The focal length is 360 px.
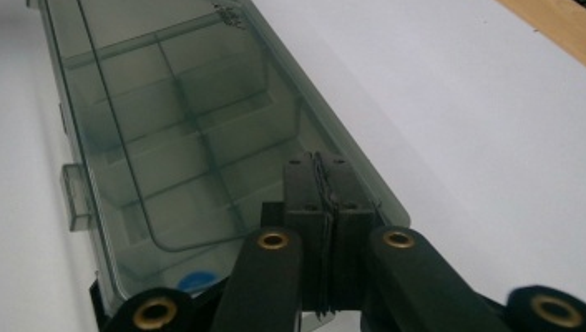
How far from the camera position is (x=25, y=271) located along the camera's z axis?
0.201 metres

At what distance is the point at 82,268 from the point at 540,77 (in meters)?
0.354

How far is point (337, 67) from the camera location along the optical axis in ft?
0.954

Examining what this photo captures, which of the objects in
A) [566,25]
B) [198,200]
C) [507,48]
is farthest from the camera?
[566,25]

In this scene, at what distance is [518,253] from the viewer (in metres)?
0.217

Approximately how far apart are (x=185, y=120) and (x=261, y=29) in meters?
0.083

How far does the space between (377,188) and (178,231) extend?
0.118 m

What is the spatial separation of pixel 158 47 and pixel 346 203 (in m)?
0.229

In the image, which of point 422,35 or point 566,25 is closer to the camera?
point 422,35

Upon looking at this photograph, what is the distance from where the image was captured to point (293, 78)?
0.223m

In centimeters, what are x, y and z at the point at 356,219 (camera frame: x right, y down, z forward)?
(1.3, 1.2, 7.9)

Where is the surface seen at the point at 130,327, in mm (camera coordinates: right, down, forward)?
(-24, 24, 53)

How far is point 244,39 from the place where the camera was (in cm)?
26.5

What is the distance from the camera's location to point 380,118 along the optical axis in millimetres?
266

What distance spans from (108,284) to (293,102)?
14.7 cm

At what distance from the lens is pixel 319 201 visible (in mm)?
83

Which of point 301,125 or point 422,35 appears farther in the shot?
point 422,35

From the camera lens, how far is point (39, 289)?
196 mm

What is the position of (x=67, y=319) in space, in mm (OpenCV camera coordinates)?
(-121, 82, 189)

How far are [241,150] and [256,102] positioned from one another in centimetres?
4.1

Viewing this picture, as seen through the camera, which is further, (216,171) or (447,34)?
(447,34)

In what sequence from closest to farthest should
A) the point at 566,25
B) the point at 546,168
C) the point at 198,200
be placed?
1. the point at 198,200
2. the point at 546,168
3. the point at 566,25

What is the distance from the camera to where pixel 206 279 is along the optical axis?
0.198 m
